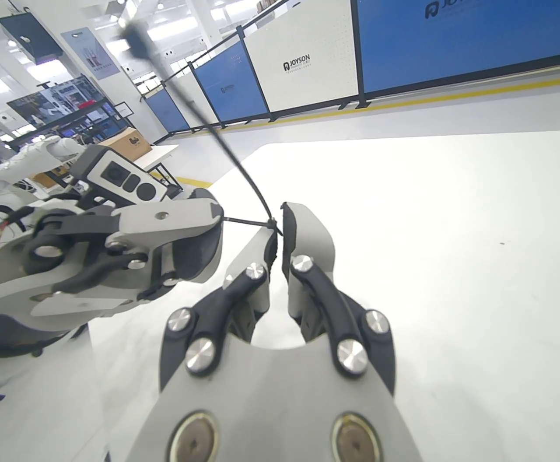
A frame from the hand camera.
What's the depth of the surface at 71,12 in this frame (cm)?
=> 333.0 cm
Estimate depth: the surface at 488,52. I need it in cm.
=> 146.9 cm
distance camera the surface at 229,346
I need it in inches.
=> 2.5 in
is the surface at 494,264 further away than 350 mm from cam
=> no
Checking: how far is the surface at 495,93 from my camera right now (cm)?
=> 145.6 cm
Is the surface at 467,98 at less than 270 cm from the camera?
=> yes
